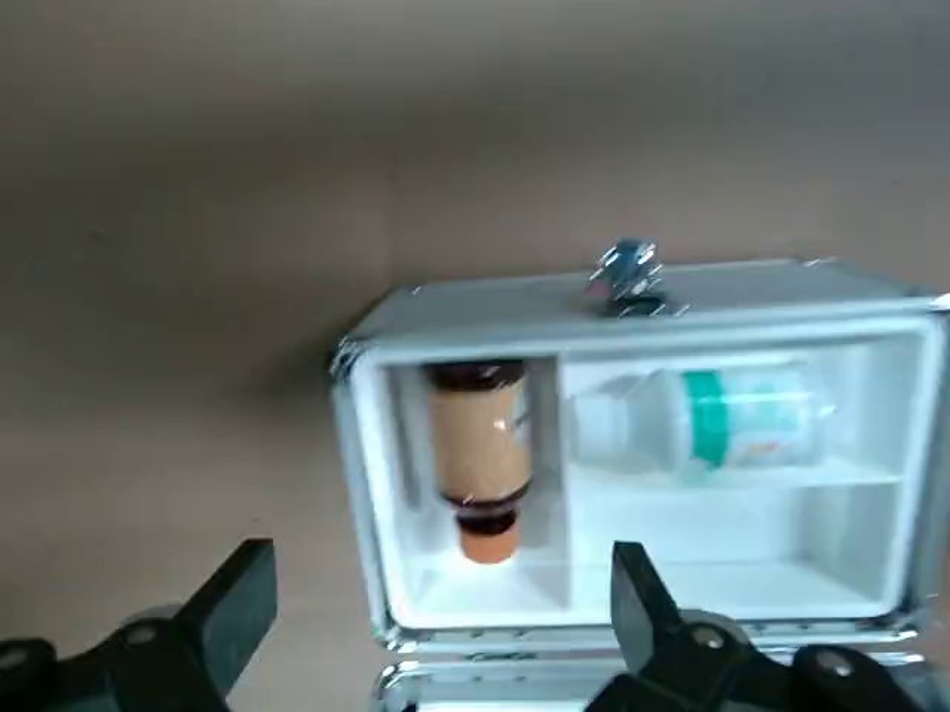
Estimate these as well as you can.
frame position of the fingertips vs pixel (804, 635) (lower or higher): higher
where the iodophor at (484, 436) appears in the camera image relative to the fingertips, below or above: above
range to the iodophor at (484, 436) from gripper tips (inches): 3.3
